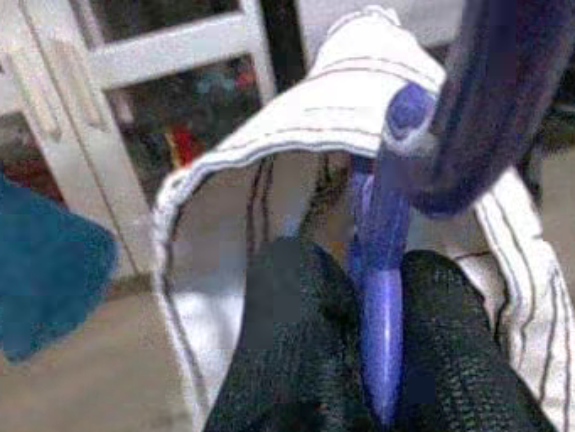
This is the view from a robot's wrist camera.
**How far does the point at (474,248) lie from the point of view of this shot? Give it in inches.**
~3.8 inches.

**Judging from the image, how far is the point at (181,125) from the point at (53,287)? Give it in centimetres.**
~59.6 centimetres.

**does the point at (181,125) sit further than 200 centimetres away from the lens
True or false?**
False.

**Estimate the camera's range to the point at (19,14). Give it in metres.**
~0.944 metres.

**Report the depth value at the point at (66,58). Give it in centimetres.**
~97.6 centimetres.

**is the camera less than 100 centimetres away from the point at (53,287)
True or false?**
True.

